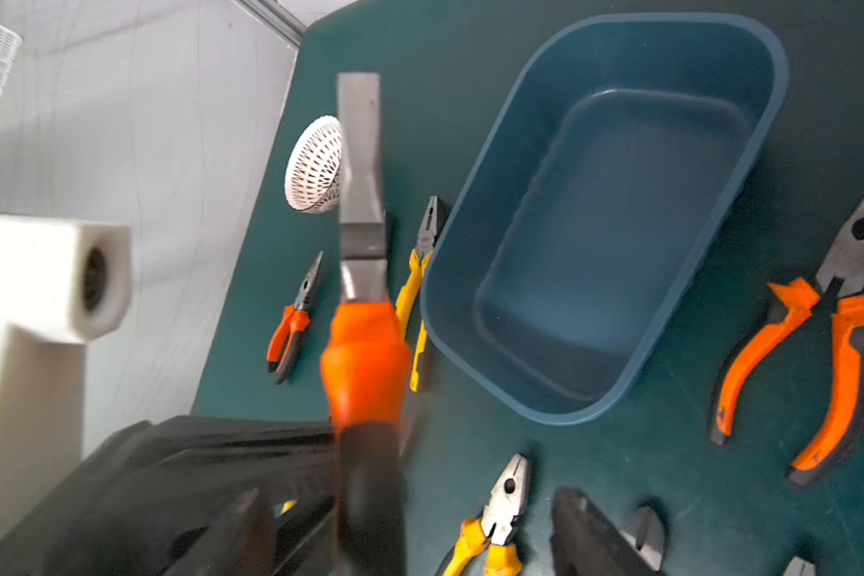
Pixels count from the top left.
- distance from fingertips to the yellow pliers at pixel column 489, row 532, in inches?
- 9.6 inches
